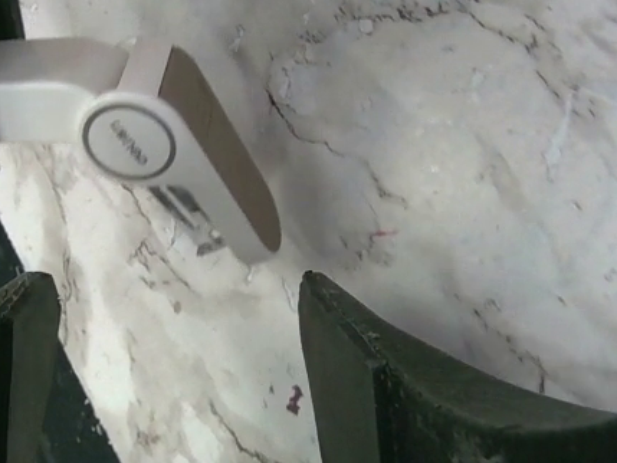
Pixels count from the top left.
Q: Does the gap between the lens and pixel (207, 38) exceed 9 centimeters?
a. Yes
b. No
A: a.
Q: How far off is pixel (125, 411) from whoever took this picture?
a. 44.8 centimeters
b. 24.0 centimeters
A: b.
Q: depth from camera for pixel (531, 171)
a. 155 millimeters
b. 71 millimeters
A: a.
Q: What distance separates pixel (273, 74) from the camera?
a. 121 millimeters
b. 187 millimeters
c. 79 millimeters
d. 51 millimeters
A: b.
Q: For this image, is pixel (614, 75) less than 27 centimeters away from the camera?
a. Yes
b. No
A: a.
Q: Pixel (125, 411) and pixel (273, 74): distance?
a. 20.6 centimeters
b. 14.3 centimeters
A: b.
